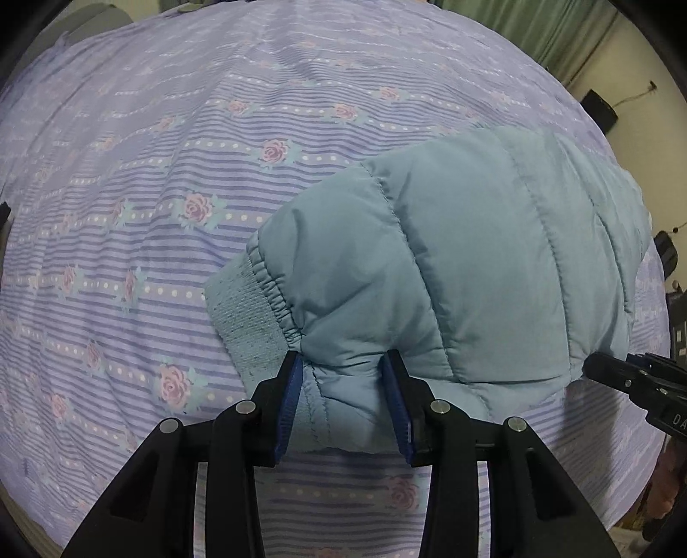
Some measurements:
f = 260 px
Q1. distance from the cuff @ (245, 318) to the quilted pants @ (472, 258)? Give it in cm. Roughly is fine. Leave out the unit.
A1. 10

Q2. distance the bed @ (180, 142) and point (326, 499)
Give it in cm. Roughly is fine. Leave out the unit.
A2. 24

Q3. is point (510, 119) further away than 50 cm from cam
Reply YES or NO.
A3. NO.

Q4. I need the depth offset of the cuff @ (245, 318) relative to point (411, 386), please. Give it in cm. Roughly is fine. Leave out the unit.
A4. 3

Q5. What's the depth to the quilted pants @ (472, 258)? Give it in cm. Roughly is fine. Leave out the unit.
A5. 10

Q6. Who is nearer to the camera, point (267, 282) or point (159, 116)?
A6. point (267, 282)

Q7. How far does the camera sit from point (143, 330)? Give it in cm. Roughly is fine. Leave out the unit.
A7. 11

